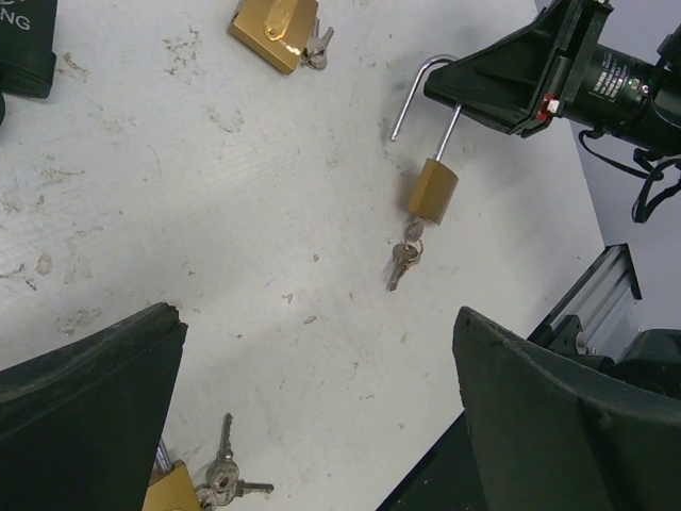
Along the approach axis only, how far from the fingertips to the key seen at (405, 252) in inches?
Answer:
6.8
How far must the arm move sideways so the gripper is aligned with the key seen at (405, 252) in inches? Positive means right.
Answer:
+2.7
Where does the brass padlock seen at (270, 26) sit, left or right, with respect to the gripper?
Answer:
left
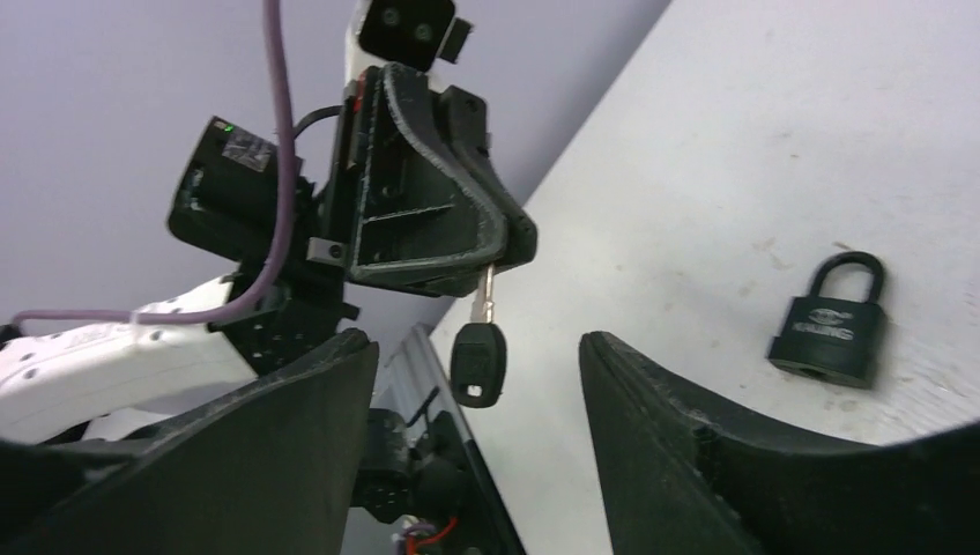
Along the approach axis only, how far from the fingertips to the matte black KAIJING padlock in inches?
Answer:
3.1
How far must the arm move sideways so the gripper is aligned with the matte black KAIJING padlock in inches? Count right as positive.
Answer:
+8.2
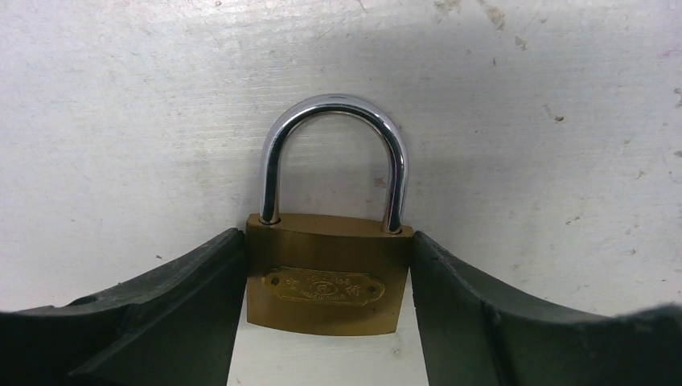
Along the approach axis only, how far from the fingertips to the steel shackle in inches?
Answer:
1.0
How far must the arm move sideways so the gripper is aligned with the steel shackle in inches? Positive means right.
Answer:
+0.1
